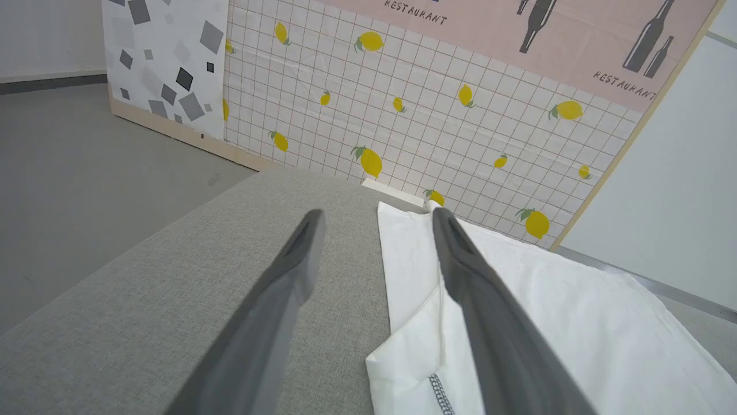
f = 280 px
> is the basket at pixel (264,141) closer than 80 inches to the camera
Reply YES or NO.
I can't see the basket here.
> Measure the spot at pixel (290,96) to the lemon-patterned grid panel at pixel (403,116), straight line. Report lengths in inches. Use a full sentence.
The lemon-patterned grid panel at pixel (403,116) lies at a distance from the spot at pixel (290,96) of about 15.1 inches.
